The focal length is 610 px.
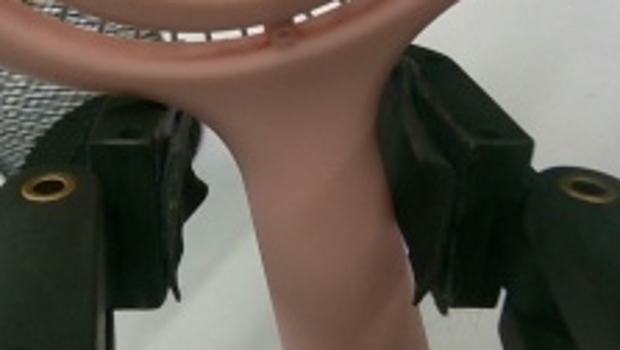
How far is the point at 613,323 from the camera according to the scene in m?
0.060

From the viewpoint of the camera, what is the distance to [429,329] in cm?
16.9

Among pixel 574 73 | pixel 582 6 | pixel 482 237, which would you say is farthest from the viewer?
pixel 582 6

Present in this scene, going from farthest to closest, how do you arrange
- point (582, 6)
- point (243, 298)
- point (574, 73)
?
point (582, 6) → point (574, 73) → point (243, 298)

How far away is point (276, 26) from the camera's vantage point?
0.084 meters

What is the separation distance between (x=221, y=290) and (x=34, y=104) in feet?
0.297

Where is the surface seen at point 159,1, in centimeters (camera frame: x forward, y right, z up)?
(7.5, -1.9, 2.2)

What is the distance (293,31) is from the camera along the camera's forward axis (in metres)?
0.085

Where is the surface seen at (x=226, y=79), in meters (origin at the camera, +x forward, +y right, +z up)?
(0.087, -0.012, 0.014)

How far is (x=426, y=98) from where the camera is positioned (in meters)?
0.091

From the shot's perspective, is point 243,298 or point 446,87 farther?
point 243,298

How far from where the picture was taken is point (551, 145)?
0.204 m

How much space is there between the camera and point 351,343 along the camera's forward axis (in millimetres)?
105

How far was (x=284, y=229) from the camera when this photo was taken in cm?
10.1

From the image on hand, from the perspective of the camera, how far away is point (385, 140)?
9.8 centimetres

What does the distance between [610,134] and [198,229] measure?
0.456 feet

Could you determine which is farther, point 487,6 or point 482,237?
point 487,6

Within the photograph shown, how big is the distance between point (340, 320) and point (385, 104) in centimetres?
3.7

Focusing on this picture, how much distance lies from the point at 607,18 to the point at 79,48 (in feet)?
0.739

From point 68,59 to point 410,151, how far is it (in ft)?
0.164

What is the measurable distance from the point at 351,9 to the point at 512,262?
41 millimetres

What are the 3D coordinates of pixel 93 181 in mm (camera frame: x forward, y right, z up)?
(76, -28, -1)

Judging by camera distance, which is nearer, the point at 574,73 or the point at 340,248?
the point at 340,248
